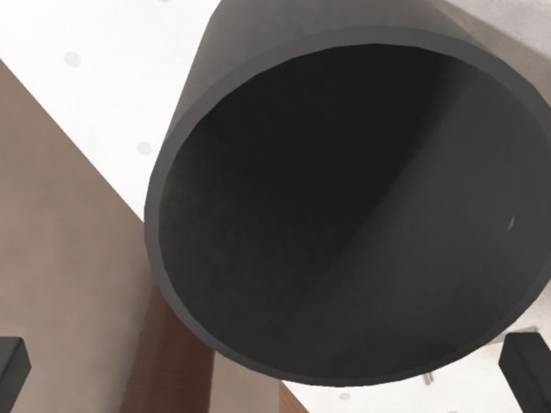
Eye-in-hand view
[request] Tell me: the mug at pixel [360, 189] or the spot at pixel [385, 31], which is nearer the camera?
[reply] spot at pixel [385, 31]
[request] Tell me: the spot at pixel [117, 296] or the spot at pixel [300, 216], which is nearer the camera?
[reply] spot at pixel [300, 216]
[request] How far from the spot at pixel [133, 58] is the mug at pixel [360, 189]? Use inches. Digits only.
[reply] 3.8
[request] So how far away from us is the spot at pixel [140, 78] in this picture? Use inches. Digits only.
[reply] 8.2
